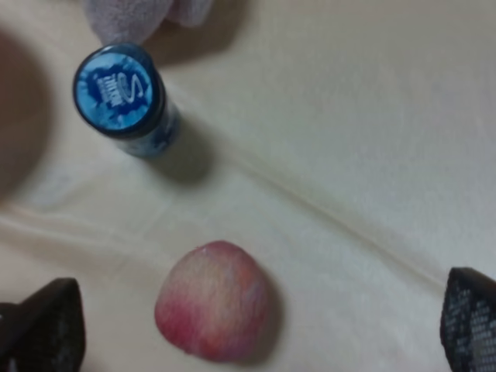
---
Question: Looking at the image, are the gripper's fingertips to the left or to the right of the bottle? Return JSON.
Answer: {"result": "right"}

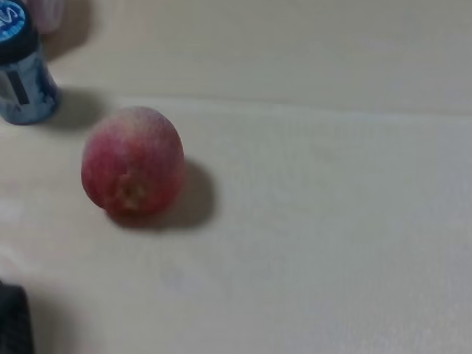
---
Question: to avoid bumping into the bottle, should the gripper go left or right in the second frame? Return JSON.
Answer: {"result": "right"}

